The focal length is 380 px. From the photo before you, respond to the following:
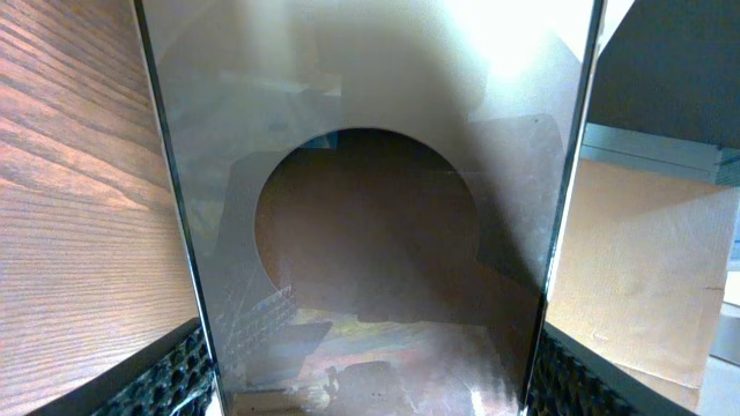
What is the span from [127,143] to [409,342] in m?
0.309

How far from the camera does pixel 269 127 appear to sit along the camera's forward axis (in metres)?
0.069

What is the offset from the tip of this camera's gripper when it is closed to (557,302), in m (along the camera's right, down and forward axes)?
(0.401, 0.169, 0.713)

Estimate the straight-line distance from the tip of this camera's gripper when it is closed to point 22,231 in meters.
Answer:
0.276

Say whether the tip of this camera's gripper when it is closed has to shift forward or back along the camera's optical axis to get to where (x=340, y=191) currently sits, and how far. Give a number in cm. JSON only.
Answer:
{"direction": "back", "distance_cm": 2.2}

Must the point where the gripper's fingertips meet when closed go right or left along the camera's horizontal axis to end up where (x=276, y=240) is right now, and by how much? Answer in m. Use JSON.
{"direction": "left", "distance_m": 0.019}

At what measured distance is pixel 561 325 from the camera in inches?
31.45

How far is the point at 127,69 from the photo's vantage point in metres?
0.283

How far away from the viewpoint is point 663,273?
0.756 m

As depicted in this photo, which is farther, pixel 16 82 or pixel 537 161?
pixel 16 82

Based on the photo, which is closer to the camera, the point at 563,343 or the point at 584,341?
the point at 563,343

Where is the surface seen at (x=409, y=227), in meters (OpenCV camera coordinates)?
(0.007, 0.004, 0.075)

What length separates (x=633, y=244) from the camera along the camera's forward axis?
781 millimetres

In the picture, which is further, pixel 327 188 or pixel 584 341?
pixel 584 341

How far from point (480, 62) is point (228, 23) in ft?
0.143

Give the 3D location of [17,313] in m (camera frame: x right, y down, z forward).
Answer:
(-0.245, 0.073, 0.257)

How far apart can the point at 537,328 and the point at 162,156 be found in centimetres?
34.5

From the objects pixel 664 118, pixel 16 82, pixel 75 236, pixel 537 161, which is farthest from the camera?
pixel 664 118

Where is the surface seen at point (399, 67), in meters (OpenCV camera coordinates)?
(0.005, -0.025, 0.065)

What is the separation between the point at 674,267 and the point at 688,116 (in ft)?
0.987

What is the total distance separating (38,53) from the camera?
8.98 inches

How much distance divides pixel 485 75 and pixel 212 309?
0.240 feet

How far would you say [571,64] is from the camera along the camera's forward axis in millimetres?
64

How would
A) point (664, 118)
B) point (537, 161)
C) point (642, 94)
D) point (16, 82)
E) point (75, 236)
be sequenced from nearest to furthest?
point (537, 161)
point (16, 82)
point (75, 236)
point (642, 94)
point (664, 118)

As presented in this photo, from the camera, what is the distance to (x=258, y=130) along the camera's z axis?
0.227 feet

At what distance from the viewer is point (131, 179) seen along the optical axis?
31.2 cm

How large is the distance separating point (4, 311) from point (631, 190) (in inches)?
38.62
